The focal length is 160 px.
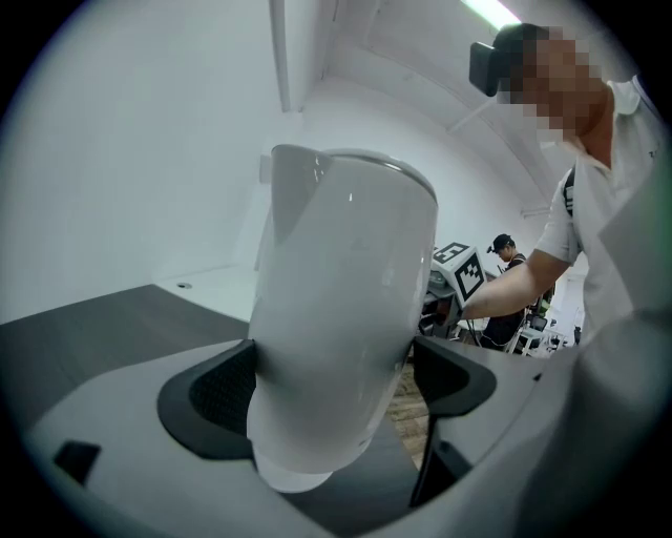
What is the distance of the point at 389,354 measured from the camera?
9.6 cm

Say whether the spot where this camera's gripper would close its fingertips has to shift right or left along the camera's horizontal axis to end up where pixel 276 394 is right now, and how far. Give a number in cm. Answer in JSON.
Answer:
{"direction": "left", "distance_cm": 5.2}

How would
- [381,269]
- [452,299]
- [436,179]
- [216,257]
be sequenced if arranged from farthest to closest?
1. [436,179]
2. [216,257]
3. [452,299]
4. [381,269]

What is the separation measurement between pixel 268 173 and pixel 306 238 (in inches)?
51.02

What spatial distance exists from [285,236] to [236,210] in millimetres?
1127

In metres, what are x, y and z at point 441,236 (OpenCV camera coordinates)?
(1.143, -0.306, 1.515)

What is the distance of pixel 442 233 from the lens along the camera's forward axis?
151.3 centimetres

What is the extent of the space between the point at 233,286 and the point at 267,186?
84.3cm

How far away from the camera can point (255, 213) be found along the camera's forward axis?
44.55 inches

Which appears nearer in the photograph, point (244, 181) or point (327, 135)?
point (244, 181)

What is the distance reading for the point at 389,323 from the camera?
94 mm

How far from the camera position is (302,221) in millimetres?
91

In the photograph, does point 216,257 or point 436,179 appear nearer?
point 216,257

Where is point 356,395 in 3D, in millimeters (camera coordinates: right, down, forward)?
(15, 91, 92)

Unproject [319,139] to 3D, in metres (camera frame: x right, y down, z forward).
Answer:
(-0.140, -1.133, 1.204)

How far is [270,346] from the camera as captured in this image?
96mm

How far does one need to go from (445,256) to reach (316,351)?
236mm

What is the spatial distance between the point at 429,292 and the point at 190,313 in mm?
613

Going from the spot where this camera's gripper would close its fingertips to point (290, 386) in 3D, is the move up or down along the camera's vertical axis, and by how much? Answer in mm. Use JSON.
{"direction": "down", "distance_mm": 30}

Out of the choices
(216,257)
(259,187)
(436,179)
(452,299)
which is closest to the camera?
(452,299)

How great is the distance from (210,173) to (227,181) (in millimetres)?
165

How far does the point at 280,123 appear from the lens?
960 millimetres

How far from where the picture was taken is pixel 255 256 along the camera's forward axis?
1.168 meters

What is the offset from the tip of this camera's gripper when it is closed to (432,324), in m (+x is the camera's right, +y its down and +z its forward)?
(0.148, 0.042, 0.115)

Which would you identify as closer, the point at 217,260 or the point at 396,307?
the point at 396,307

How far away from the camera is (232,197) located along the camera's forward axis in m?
0.844

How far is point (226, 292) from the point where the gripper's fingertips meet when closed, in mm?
701
